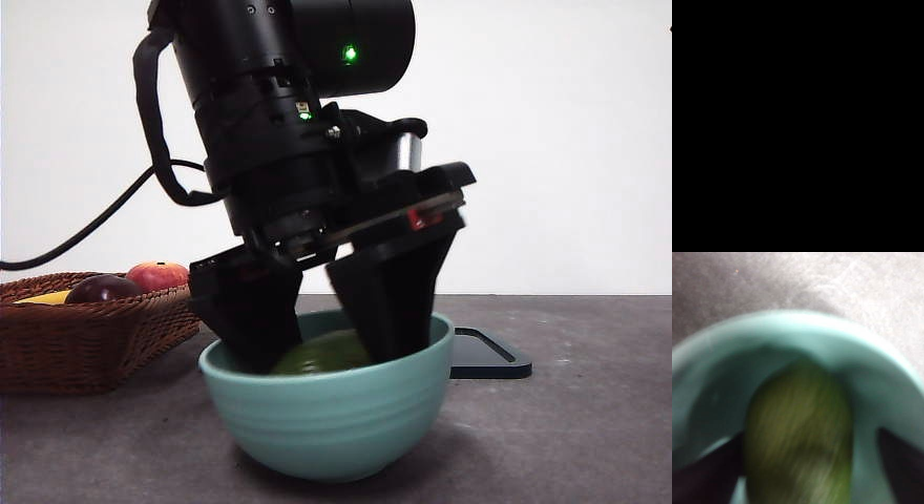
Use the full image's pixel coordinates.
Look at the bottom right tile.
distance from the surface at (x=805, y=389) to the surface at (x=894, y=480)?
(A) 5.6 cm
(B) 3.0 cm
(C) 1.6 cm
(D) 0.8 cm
(A) 5.6 cm
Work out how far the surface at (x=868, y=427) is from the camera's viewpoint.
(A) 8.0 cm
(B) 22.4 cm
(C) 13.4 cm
(C) 13.4 cm
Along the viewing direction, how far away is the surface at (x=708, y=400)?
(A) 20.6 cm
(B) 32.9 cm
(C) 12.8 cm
(C) 12.8 cm
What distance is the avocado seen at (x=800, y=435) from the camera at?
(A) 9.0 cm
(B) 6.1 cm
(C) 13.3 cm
(A) 9.0 cm
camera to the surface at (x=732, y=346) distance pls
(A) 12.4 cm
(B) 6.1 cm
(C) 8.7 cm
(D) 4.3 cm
(A) 12.4 cm
